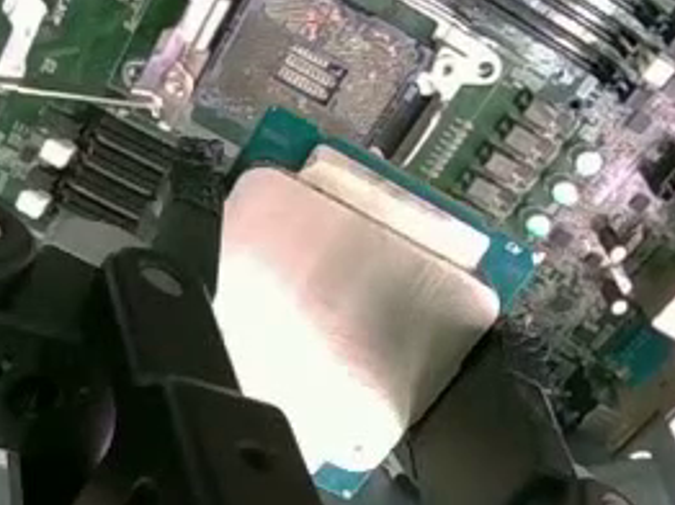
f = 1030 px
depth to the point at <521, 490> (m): 0.127
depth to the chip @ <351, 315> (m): 0.148
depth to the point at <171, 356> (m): 0.095
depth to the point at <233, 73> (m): 0.324
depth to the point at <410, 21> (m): 0.321
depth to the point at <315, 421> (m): 0.156
